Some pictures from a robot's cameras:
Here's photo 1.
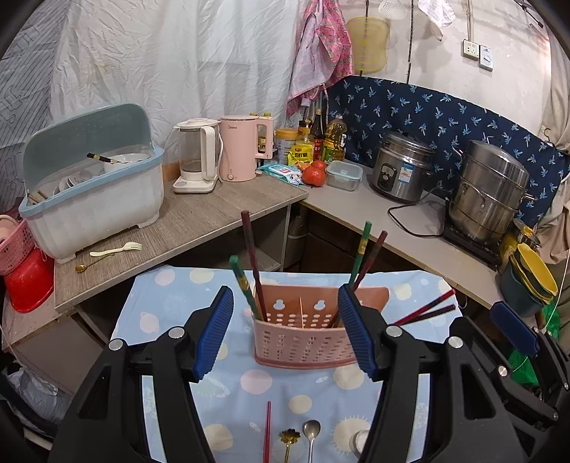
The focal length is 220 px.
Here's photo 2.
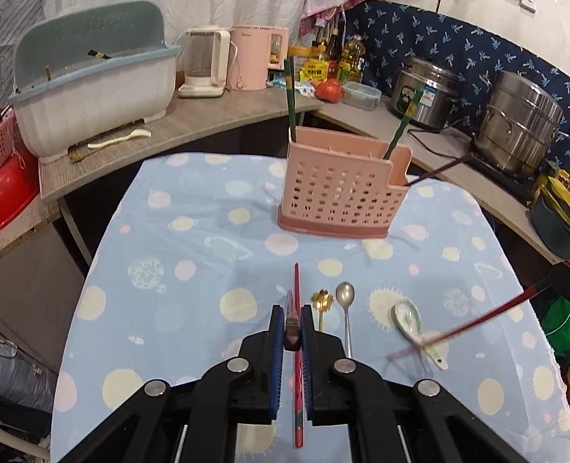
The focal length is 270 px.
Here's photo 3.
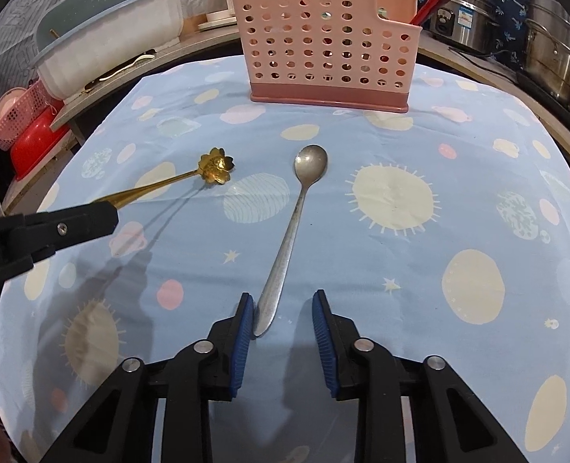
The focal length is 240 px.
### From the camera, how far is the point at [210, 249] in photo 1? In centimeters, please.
The distance between the lens and the point at [210, 249] in photo 1 is 96.5cm.

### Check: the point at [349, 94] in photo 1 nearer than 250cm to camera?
Yes

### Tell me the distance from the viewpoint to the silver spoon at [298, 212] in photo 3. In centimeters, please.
The distance between the lens and the silver spoon at [298, 212] in photo 3 is 16.0cm.

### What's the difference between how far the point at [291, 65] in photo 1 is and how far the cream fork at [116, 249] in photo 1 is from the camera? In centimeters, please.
The distance from the camera to the point at [291, 65] in photo 1 exceeds that to the cream fork at [116, 249] in photo 1 by 46.6cm.

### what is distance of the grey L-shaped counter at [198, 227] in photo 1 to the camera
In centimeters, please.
Relative to the camera, the grey L-shaped counter at [198, 227] in photo 1 sits at a depth of 52.8cm.

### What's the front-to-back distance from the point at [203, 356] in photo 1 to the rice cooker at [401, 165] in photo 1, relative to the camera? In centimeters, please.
The depth of the rice cooker at [401, 165] in photo 1 exceeds that of the point at [203, 356] in photo 1 by 67.8cm.

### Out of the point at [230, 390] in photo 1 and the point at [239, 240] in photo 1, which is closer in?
Comparing the point at [230, 390] in photo 1 with the point at [239, 240] in photo 1, the nearer to the camera is the point at [230, 390] in photo 1.

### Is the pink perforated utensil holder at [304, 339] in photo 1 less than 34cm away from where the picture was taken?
Yes

